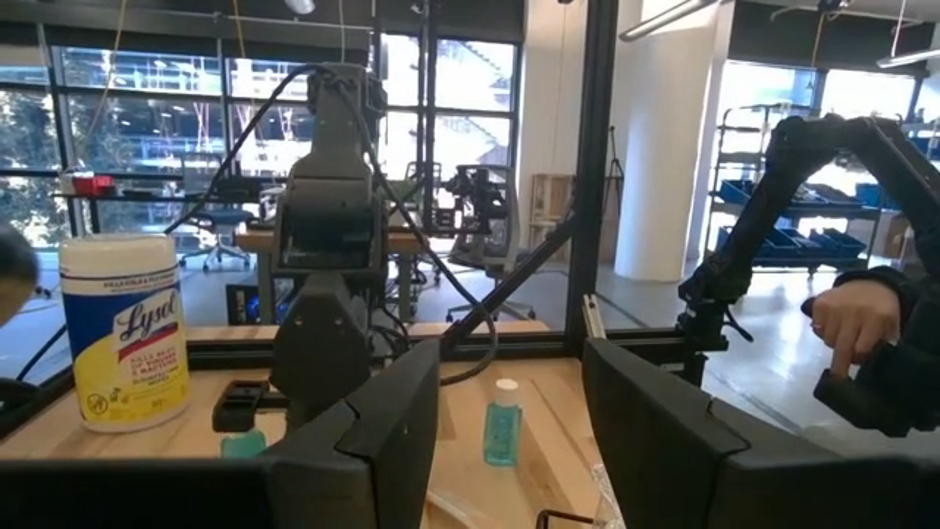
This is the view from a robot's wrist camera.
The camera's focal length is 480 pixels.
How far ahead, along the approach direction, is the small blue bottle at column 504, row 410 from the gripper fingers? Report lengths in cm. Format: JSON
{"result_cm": 30.5}
